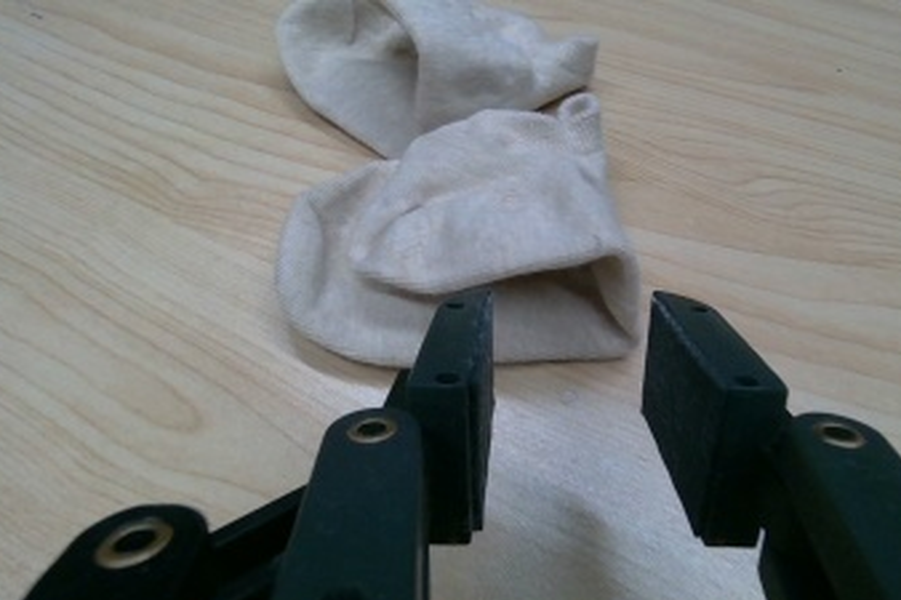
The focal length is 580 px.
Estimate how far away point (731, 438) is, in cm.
7.3
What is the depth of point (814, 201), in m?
0.195
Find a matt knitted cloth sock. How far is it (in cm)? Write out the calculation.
Pixel: (483, 212)
Edge pixels: (279, 280), (616, 222)
Size in the image = √((616 − 279)² + (280 − 222)²) = 342 px
Physical size ≈ 8.5 cm
Depth = focal length × physical size ÷ size in the image = 580 × 8.5 ÷ 342 = 14.4 cm
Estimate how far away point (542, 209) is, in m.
0.144
